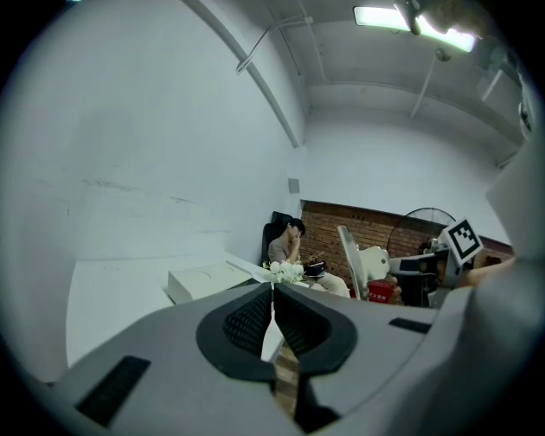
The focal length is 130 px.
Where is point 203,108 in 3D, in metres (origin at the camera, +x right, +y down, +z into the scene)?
(-0.380, -0.607, 0.548)

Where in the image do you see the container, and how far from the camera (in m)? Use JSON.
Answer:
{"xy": [205, 278], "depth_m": 0.356}

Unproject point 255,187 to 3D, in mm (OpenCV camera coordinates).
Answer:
(-148, -271, 1125)

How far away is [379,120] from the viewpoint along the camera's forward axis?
4.750 ft

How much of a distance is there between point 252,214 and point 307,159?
130.9cm

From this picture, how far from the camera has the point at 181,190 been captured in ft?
1.865

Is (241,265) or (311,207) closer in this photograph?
(241,265)

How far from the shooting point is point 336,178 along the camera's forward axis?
1663 millimetres

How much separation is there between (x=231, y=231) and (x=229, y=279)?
58.4 cm

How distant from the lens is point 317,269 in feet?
3.845

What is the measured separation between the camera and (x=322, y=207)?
6.126 ft

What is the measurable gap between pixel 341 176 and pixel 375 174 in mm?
477

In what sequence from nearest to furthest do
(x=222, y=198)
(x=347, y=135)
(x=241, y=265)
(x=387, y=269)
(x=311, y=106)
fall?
1. (x=387, y=269)
2. (x=241, y=265)
3. (x=222, y=198)
4. (x=347, y=135)
5. (x=311, y=106)

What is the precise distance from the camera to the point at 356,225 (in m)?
1.645

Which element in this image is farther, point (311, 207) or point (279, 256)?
point (311, 207)

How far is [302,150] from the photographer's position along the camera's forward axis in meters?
1.756

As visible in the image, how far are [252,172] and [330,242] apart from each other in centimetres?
143.1

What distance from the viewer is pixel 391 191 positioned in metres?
1.357
